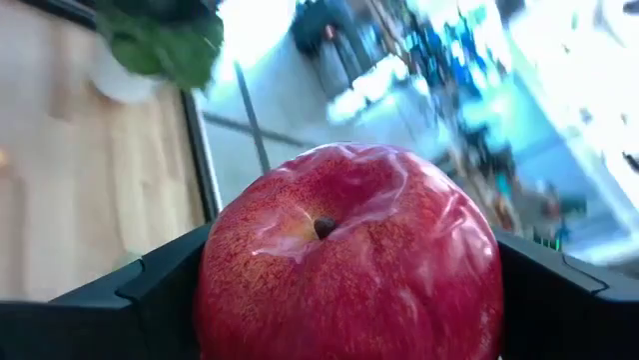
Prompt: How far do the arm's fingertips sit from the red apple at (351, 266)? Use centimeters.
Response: approx 4.4 centimeters

